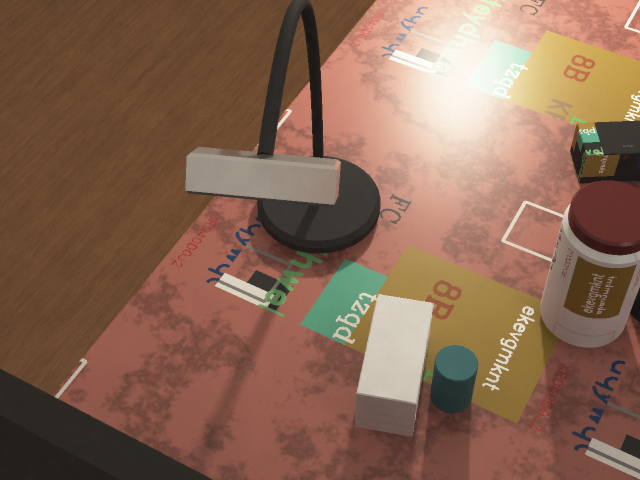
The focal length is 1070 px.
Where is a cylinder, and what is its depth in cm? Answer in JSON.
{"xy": [453, 378], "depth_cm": 86.2}
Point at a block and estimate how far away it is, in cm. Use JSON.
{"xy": [393, 365], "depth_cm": 86.8}
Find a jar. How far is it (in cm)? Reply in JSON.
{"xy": [594, 265], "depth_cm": 85.2}
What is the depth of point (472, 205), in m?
1.048
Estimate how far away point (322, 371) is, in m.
0.928
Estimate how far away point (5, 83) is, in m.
2.514
